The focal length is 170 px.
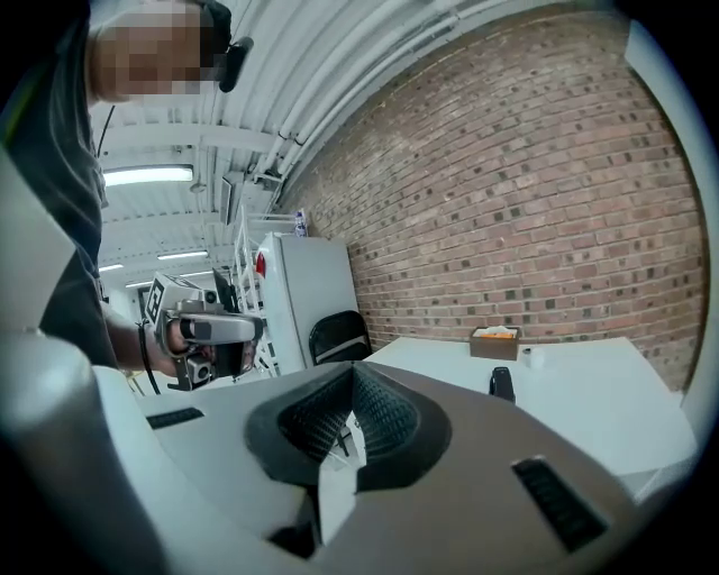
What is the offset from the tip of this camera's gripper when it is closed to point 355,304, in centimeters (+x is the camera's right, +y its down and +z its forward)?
(-0.5, 11.8, 113.9)

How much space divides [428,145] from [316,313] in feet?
3.88

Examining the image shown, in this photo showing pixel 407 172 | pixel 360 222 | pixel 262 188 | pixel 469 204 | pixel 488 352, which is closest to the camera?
pixel 488 352

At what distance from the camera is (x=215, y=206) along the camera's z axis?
2389 millimetres

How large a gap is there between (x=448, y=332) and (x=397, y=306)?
366 mm

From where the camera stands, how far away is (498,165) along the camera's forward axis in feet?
1.78

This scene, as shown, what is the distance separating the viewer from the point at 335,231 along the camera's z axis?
1.46 metres

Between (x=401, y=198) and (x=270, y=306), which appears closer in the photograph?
(x=401, y=198)

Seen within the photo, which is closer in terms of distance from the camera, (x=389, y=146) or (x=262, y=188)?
(x=389, y=146)

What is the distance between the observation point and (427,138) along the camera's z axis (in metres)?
0.74

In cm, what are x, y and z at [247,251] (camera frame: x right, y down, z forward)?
(-91.1, -25.8, 125.8)

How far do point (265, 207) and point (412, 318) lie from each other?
8.775 feet

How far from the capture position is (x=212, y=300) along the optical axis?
203mm

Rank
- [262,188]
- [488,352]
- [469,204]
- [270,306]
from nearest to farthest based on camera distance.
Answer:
[488,352] < [469,204] < [270,306] < [262,188]

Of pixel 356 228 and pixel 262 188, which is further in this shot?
pixel 262 188

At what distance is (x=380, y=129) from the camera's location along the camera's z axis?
941 mm

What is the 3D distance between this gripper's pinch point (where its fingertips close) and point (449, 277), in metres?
0.87

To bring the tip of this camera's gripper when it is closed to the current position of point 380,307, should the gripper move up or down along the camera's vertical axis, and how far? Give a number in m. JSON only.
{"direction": "down", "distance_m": 0.129}

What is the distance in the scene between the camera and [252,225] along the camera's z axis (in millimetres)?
1405

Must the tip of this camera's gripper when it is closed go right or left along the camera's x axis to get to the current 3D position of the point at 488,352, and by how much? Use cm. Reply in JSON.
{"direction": "right", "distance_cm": 55.3}

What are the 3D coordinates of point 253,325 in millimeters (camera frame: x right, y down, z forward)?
(-108, 45, 157)

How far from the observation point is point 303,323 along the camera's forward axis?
37.01 inches

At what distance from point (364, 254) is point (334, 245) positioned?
0.762ft

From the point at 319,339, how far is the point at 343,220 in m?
0.95

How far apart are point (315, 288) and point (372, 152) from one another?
1.03 m

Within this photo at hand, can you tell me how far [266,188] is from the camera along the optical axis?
1936 mm

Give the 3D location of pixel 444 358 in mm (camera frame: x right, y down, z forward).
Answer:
(401, 354, 689)
